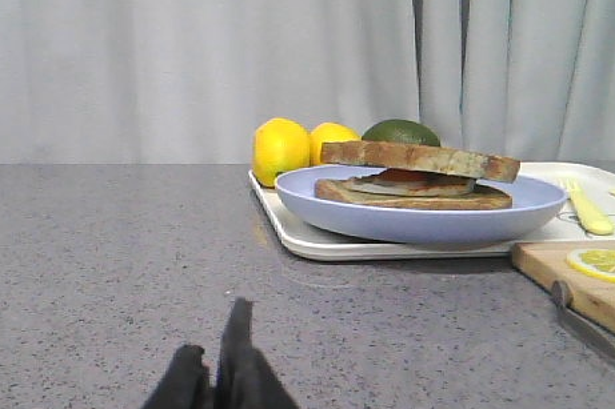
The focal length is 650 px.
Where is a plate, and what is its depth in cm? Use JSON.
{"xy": [371, 224], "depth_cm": 44.9}
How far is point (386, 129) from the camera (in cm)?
67.3
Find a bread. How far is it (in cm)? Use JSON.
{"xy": [352, 153], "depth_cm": 50.0}
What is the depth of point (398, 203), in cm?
49.4
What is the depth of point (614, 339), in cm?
35.0
